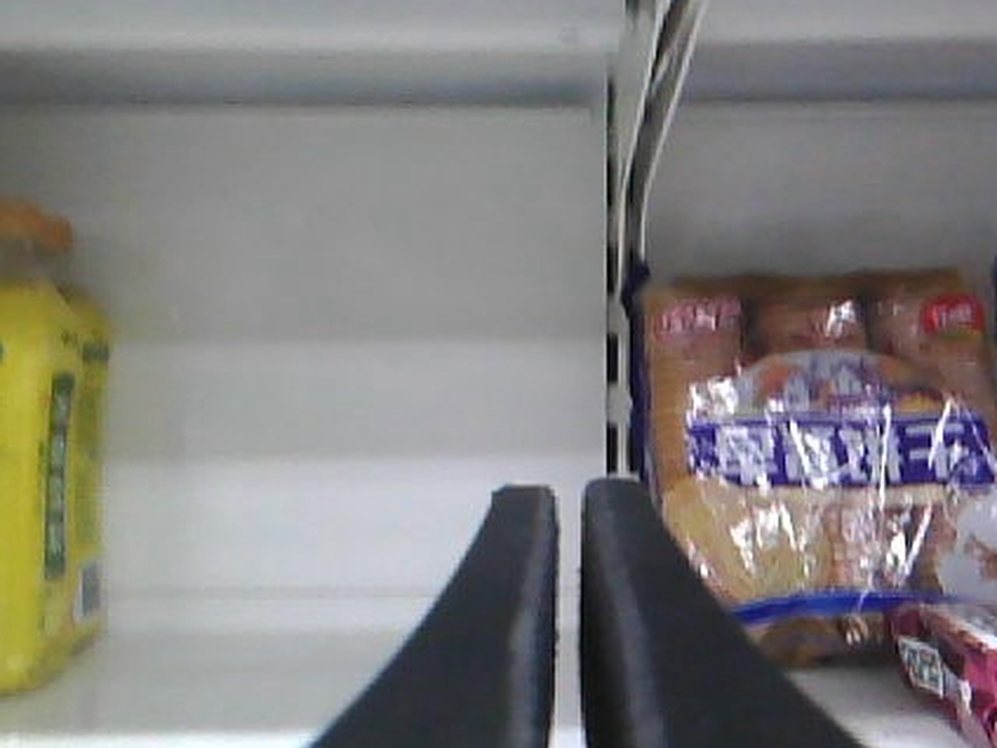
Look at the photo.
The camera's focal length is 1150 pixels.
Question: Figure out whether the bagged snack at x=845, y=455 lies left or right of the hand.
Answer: right

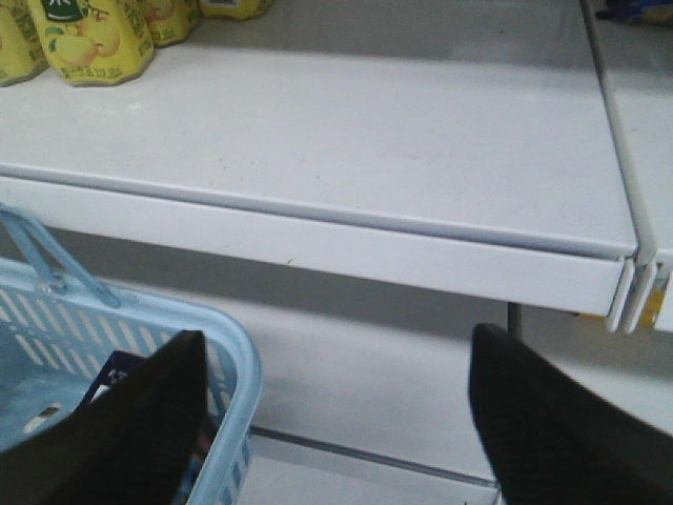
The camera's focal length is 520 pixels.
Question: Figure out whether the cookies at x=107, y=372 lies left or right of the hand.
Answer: left

